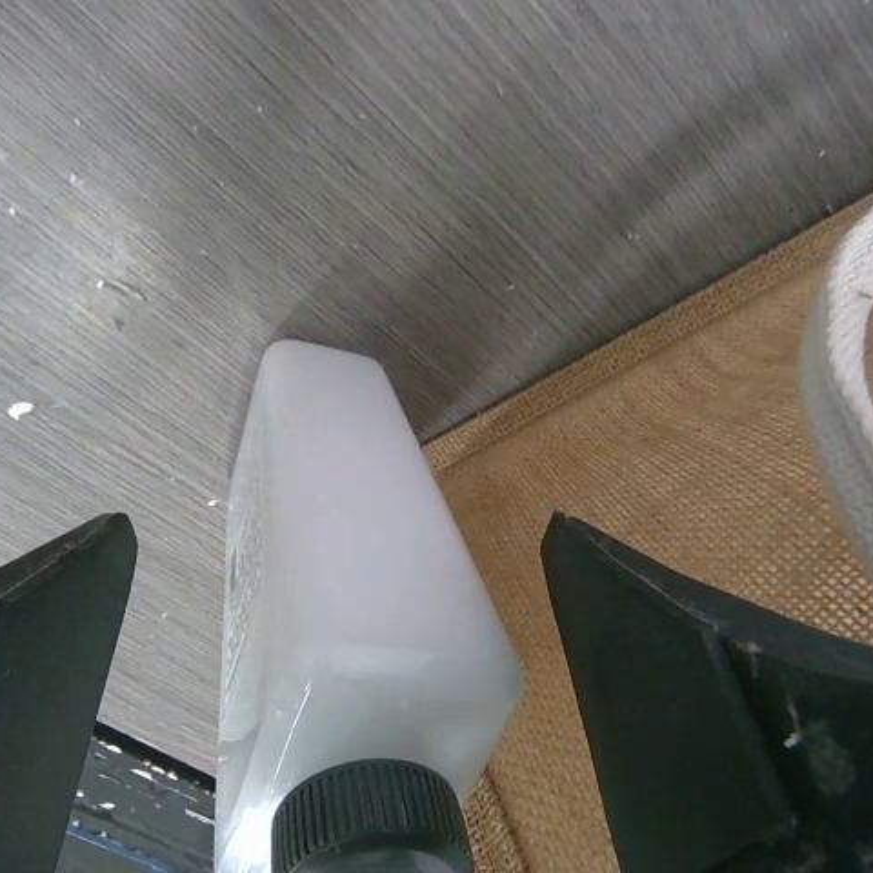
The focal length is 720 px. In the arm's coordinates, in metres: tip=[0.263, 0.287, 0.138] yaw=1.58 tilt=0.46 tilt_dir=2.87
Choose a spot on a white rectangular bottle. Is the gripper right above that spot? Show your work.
White rectangular bottle: at (366, 646)
Going straight down, the gripper lands at: (336, 530)
Offset right in the picture ≈ 0.002 m
Offset up in the picture ≈ -0.004 m
Picture right, in the arm's axes = (cos(yaw), sin(yaw)) = (cos(1.58), sin(1.58)) = (-0.009, 1.000)
Picture up, in the arm's axes = (-sin(yaw), cos(yaw)) = (-1.000, -0.009)
Move = offset right × picture right + offset up × picture up = 0.002 × (-0.009, 1.000) + (-0.004) × (-1.000, -0.009) = (0.004, 0.002) m
Target = tip + move = (0.263, 0.287) + (0.004, 0.002) = (0.267, 0.289) m
Distance to move = √(0.004² + 0.002²) = 0.004 m
Lined up (within 0.02 m)? 0.004 < 0.02, so yes
